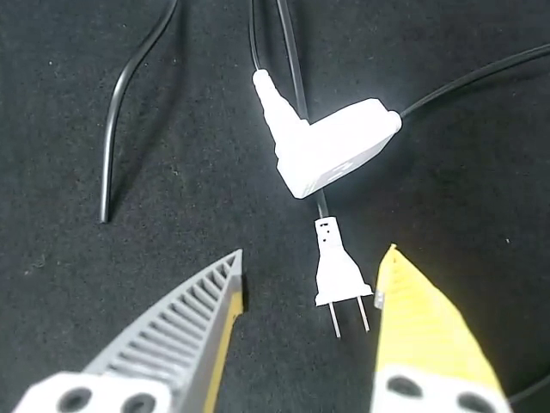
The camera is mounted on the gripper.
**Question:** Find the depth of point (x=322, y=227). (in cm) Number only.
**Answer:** 18.2

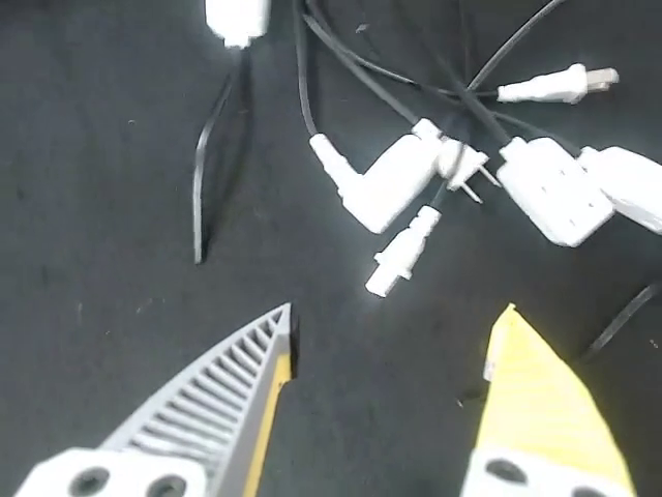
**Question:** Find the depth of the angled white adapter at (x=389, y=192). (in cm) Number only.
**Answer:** 23.3

